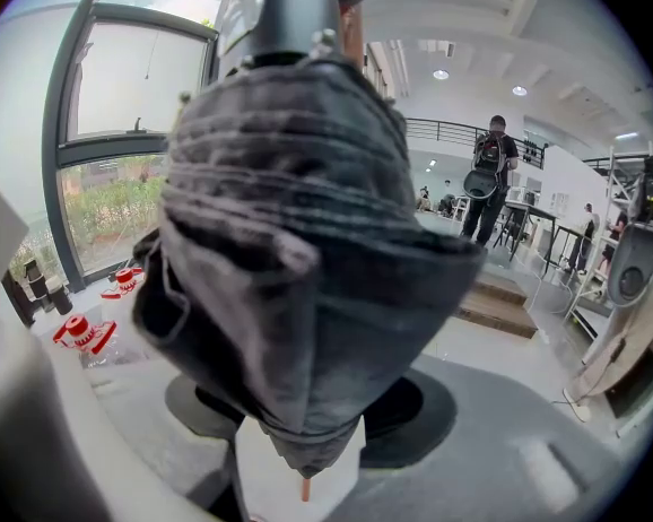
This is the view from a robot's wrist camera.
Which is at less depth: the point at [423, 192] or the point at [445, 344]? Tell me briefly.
Closer: the point at [445, 344]
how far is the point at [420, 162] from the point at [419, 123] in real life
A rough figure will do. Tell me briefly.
Somewhere around 5 ft.
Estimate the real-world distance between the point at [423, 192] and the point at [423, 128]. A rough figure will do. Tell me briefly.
Straight line: 8 ft.
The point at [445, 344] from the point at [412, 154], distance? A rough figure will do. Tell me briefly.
Looks like 22 ft.
